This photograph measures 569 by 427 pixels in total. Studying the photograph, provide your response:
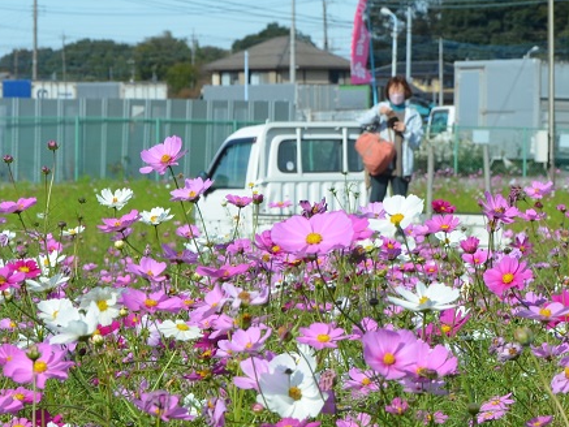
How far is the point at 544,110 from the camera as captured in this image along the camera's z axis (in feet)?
183

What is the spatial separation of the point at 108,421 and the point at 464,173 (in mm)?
52291

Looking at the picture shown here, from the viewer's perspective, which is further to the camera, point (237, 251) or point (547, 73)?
point (547, 73)

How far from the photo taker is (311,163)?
2081cm

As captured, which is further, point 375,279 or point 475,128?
point 475,128

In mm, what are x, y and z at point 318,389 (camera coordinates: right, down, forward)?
(51, 263, 3688)

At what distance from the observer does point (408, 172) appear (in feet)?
56.5

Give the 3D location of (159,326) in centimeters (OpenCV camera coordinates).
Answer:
(-24, 22, 473)

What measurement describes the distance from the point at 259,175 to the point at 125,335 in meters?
13.8

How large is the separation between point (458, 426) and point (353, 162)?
1609 centimetres

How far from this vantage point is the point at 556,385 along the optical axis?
160 inches

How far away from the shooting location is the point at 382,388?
3.84 metres

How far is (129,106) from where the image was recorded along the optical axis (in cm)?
6821

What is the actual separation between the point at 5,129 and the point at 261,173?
1370 inches

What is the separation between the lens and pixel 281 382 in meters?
3.67

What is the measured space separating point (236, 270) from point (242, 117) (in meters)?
68.1

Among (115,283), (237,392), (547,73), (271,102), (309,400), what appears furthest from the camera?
(271,102)

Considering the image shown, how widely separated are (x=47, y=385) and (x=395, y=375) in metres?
2.69

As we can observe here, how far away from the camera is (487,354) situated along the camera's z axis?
6132mm

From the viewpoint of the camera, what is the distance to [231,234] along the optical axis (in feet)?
26.5

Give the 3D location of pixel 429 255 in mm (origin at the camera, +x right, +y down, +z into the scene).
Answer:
(478, 140, 8165)

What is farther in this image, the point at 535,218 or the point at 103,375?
the point at 535,218

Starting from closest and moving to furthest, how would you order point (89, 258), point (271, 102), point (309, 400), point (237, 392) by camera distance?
point (309, 400) < point (237, 392) < point (89, 258) < point (271, 102)
